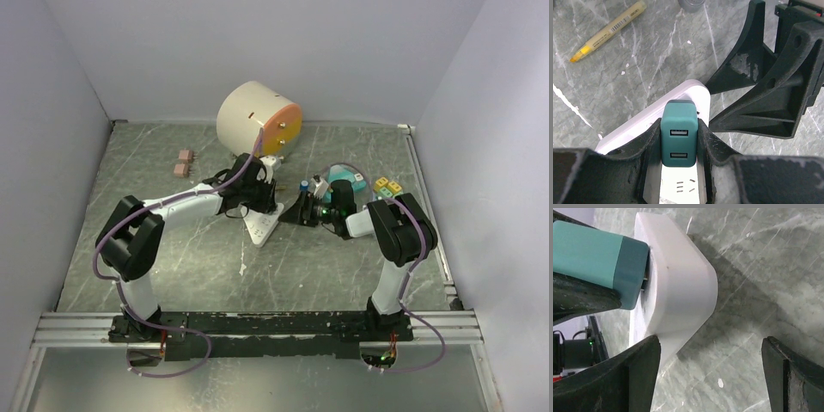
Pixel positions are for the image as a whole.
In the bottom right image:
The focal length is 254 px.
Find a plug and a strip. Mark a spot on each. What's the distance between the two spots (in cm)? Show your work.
Plug: pixel (593, 260), depth ≈ 11.8 cm
Strip: pixel (677, 286), depth ≈ 11.8 cm
Difference across the image ≈ 4.1 cm
Depth difference = 11.8 − 11.8 = 0.0 cm
Total distance = √(difference across the image² + depth difference²) = √(4.1² + 0.0²) = 4.1 cm
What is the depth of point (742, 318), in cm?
17.3
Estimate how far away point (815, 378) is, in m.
0.082
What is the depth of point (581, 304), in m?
0.130
